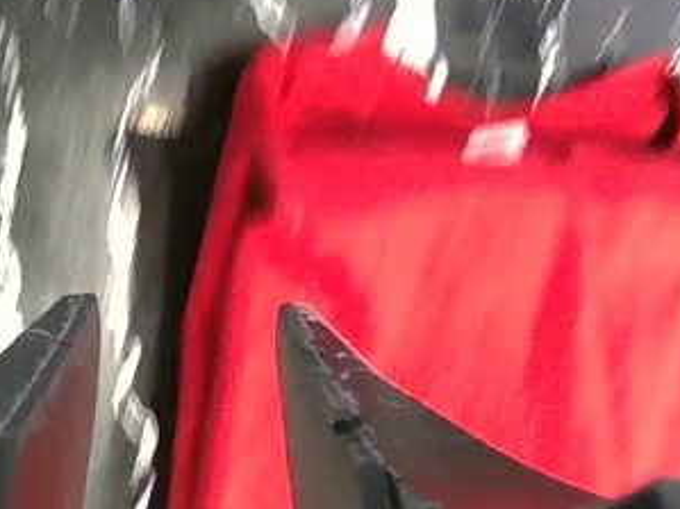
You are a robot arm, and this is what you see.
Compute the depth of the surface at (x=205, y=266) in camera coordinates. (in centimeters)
20.3 cm.
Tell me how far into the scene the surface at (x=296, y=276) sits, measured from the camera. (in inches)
7.9 in.
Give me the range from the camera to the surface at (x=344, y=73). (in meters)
0.216 m.
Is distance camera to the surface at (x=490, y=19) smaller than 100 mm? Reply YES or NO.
NO.
